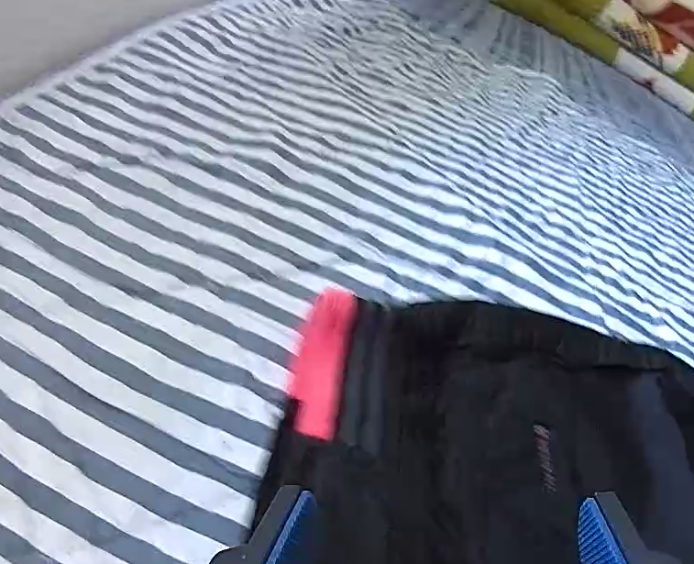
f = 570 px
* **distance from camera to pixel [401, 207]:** 362 mm
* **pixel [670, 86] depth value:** 1180 mm
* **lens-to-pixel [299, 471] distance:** 194 mm
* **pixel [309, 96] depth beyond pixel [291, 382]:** 222 mm
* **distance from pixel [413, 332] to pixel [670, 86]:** 1303 mm
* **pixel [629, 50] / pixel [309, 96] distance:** 1109 mm
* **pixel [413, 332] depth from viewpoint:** 256 mm
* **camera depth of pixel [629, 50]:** 1189 mm
